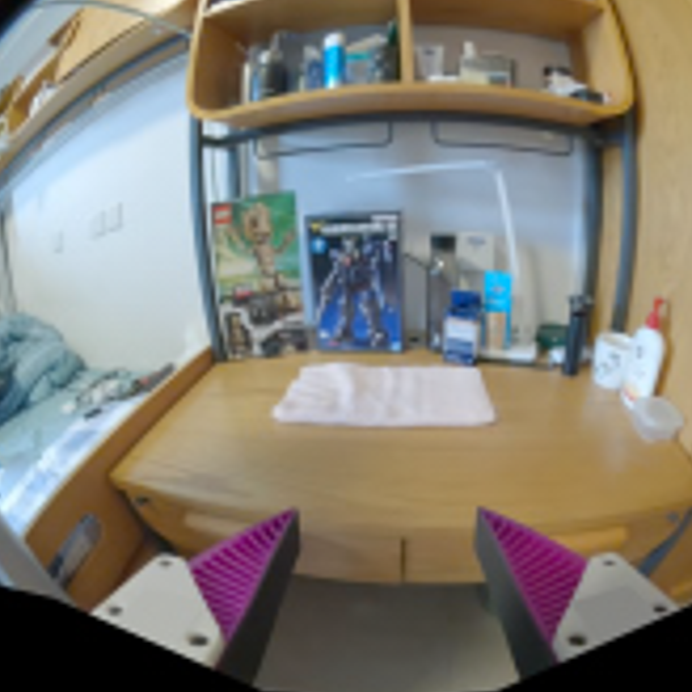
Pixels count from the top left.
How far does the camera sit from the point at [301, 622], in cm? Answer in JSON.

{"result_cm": 91.2}

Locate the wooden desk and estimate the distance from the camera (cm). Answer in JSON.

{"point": [225, 470], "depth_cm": 48.6}

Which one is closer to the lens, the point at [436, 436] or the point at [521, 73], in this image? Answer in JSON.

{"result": "point at [436, 436]"}

